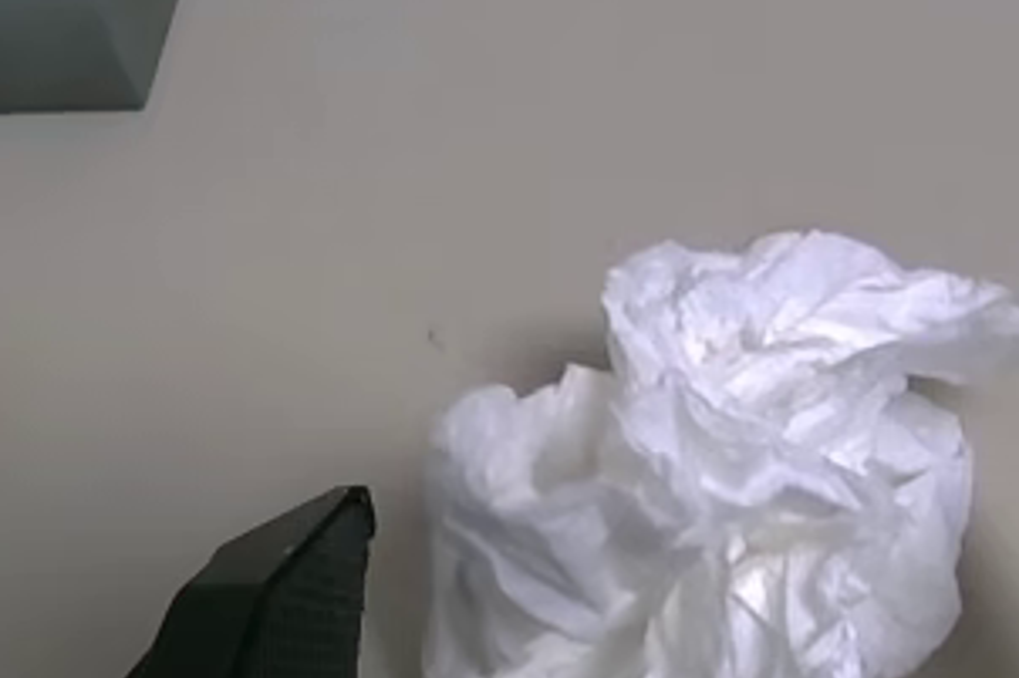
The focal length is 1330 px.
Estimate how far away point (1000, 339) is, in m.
0.141
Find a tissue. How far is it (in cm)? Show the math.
Location: (713, 534)
Edge pixels: (472, 392), (953, 621)
Apparent size = sqrt((953 - 472)**2 + (621 - 392)**2) = 533 px
Actual size ~ 5.4 cm
Depth = focal length * actual size / apparent size = 1330 * 5.4 / 533 = 13.5 cm
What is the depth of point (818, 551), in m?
0.127
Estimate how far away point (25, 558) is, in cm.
14.5
